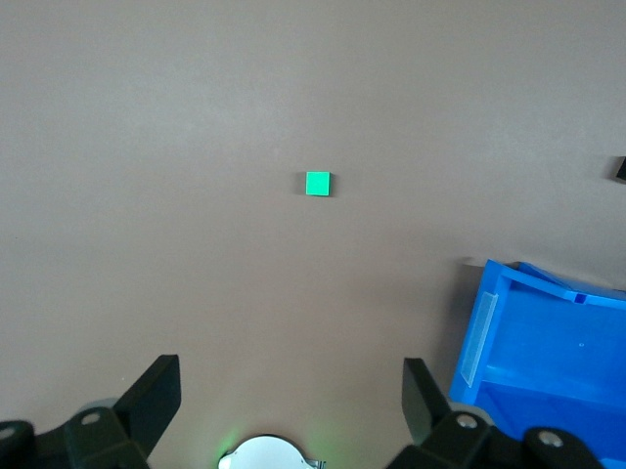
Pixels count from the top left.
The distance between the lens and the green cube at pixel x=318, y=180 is 566 mm.
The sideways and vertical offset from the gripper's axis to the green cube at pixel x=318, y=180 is 13 mm right and 114 mm up.
